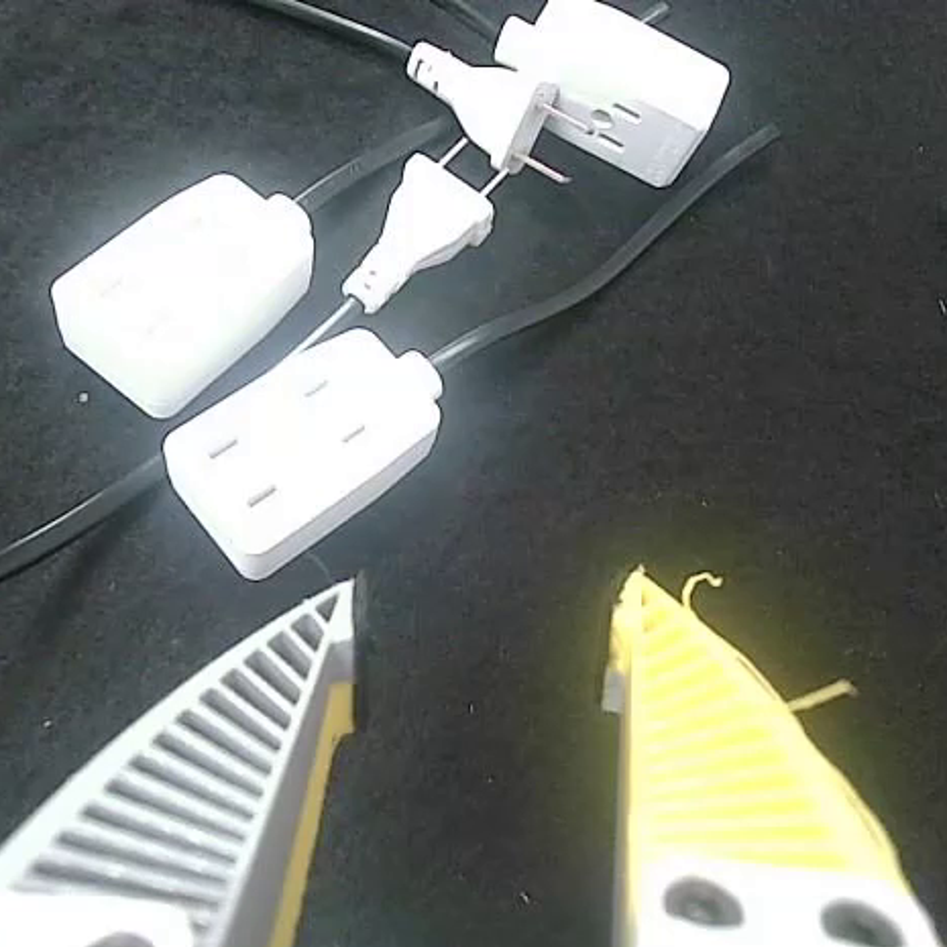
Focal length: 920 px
If you cropped rows off the bottom of the photo one at a time, which of the loose two-prong plug or the white outlet socket would disappear first?
A: the loose two-prong plug
B: the white outlet socket
Answer:
B
If each object's y is its pixel distance from the top edge of the image, which is farther from zero, the loose two-prong plug or the white outlet socket?
A: the loose two-prong plug
B: the white outlet socket
Answer:
B
Sweeping the white outlet socket closer to the loose two-prong plug: fingers go on which side of the white outlet socket, right or left, in the camera view?
A: left
B: right
Answer:
A
Poking the white outlet socket so it moves away from the image's vertical centre line: right or left side?
A: left
B: right
Answer:
B
